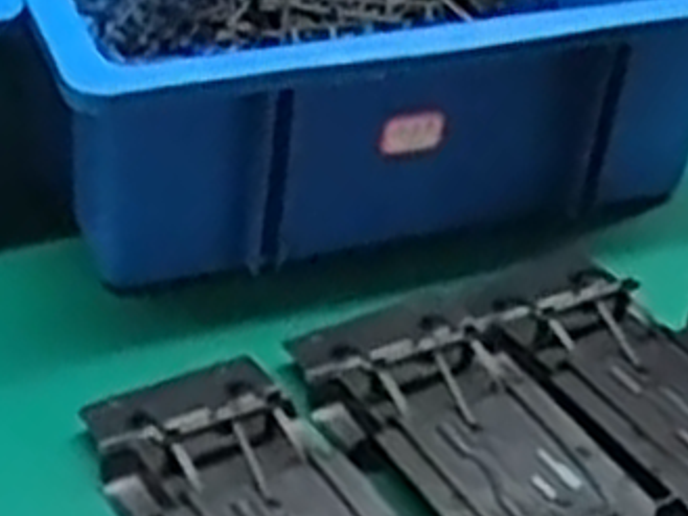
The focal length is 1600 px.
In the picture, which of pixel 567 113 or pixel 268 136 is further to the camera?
pixel 567 113

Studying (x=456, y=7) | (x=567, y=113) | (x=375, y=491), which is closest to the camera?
(x=375, y=491)

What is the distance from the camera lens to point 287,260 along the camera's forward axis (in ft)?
2.169

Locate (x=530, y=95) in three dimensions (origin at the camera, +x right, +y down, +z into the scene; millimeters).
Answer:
(75, -66, 652)

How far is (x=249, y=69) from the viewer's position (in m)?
0.590

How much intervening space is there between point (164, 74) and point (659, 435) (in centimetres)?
22.1

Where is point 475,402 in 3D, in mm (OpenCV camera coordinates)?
(48, 52, 590)

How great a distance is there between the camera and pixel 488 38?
626 millimetres

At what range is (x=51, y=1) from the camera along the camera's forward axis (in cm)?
61.0

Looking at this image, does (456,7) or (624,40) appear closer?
(624,40)

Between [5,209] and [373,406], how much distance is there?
8.18 inches

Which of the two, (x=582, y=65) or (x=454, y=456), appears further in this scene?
(x=582, y=65)

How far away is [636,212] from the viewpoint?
0.732m

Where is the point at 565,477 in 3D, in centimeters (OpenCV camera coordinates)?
(7.6, 7.5, 55.9)

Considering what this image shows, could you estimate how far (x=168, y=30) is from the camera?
0.779 metres

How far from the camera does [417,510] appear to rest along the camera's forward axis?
547 millimetres

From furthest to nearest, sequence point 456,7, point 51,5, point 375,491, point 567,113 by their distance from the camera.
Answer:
point 456,7 → point 567,113 → point 51,5 → point 375,491

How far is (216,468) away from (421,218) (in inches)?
7.12

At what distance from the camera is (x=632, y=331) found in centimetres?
63.0

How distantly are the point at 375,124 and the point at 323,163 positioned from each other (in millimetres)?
27

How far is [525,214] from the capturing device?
2.337ft

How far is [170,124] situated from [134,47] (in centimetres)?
20.7

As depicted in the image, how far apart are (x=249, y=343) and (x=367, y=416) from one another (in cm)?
6.5
